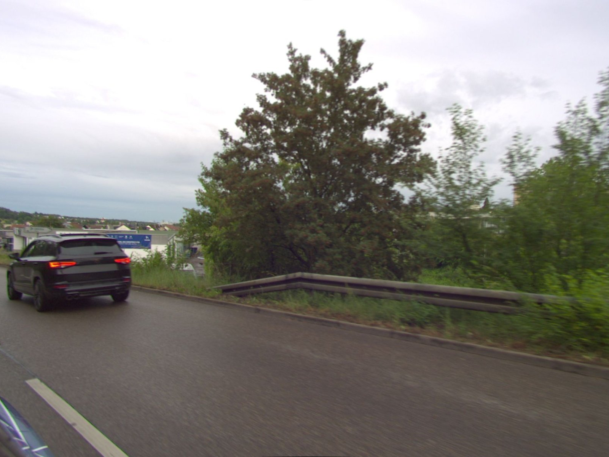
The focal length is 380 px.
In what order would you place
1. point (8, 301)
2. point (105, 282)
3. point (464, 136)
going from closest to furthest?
1. point (464, 136)
2. point (105, 282)
3. point (8, 301)

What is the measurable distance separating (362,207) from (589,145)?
465 cm

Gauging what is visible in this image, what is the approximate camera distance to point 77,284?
6797mm

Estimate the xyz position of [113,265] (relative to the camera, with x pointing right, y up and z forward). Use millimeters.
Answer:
(-3584, -668, 7177)

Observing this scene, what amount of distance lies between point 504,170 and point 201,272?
8205 mm

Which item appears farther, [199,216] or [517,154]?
[199,216]

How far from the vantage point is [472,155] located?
7402 mm

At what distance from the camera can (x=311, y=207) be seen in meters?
9.04

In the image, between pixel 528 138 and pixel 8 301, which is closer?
pixel 528 138

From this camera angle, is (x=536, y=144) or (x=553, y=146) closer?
(x=536, y=144)

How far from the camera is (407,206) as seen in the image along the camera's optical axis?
10.3 m

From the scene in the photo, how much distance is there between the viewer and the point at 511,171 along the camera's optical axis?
6.36m

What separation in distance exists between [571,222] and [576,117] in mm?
2279

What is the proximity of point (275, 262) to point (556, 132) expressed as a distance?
9.18 m

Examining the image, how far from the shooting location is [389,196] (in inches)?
330

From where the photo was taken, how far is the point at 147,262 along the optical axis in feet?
25.5

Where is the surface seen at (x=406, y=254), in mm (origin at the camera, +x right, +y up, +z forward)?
(2788, -687, 10357)

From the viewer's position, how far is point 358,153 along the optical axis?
929 centimetres

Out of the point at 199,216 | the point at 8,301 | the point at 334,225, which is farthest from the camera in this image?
the point at 199,216

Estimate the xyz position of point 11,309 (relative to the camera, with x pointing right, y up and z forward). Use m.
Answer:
(-6.33, -1.71, 8.32)

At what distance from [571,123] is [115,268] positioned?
8.76m

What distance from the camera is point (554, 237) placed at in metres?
5.78

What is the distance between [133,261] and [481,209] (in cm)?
645
